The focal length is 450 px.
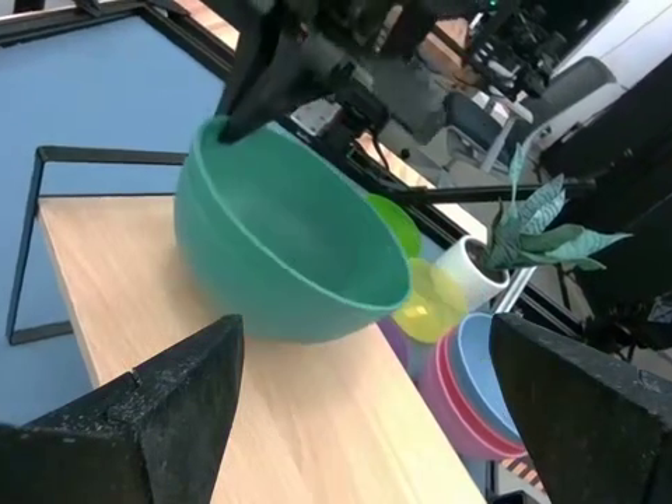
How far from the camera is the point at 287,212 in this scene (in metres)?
0.311

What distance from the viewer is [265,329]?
0.235 meters

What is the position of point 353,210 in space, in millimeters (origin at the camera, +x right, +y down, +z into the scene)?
(12, -27, 303)

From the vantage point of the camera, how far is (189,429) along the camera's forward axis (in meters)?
0.073

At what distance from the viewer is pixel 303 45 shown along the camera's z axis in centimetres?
23.7

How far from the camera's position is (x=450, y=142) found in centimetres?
268.7

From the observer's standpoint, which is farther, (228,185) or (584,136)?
(584,136)

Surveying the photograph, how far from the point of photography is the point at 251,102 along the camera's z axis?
251 mm

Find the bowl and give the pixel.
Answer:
(289, 259)

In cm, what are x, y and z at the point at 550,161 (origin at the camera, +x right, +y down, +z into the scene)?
(157.8, -66.3, 335.4)

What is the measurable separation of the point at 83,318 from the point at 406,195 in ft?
1.932

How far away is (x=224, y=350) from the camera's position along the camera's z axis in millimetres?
88

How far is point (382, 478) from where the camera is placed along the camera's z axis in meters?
0.268

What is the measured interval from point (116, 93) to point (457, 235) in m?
0.587

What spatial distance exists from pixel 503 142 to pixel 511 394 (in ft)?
8.509

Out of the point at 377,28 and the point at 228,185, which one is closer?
the point at 377,28

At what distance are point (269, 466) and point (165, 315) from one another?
9.8 cm

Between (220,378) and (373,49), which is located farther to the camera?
(373,49)
